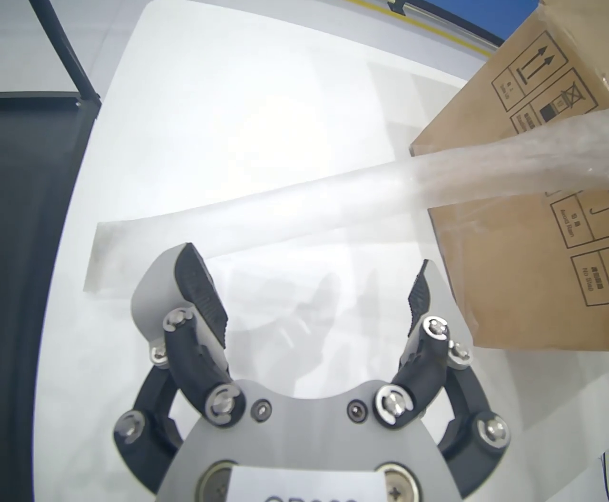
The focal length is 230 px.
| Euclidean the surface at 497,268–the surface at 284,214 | 18.7 cm |
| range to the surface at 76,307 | 14.2 cm |
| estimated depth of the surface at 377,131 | 27.3 cm |
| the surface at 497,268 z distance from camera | 18.5 cm |
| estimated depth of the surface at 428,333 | 7.9 cm |
